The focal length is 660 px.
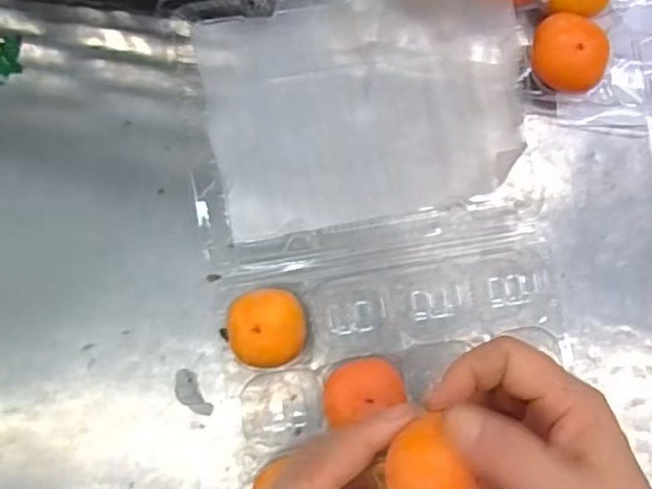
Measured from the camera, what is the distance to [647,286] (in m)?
0.459

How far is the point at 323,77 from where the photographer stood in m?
0.445

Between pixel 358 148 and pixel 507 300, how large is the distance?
147mm

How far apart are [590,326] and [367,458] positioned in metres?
0.262

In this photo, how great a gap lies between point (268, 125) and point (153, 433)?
21.6 cm

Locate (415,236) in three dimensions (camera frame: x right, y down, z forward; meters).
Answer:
(0.063, -0.006, 0.460)

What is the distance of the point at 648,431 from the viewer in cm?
44.0

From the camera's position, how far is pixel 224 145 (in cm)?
44.7

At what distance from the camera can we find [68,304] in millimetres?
475

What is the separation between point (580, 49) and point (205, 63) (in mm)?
245

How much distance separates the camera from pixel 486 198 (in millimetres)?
456

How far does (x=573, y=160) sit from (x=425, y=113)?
119 millimetres

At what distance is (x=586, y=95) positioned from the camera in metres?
0.439

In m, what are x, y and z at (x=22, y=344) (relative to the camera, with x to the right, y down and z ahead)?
(-0.195, 0.066, 0.472)

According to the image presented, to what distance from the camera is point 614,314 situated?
0.456 metres

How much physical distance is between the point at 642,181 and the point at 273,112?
0.887 feet

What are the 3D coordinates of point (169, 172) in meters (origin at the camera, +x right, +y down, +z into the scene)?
(-0.106, -0.050, 0.486)

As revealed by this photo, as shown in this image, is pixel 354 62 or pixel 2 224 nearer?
pixel 354 62

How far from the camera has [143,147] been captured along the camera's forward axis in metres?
0.485
